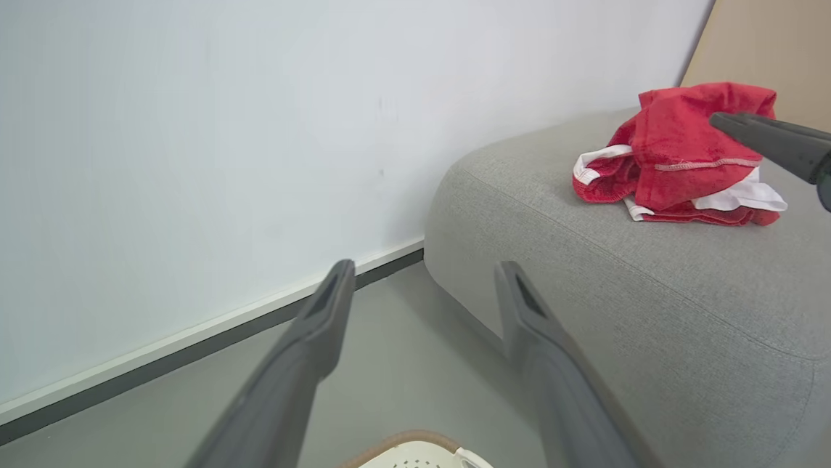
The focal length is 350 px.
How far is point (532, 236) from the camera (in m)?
0.468
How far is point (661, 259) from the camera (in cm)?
39.0
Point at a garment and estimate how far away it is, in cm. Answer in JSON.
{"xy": [671, 160], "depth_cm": 38.6}
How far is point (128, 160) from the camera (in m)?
0.404
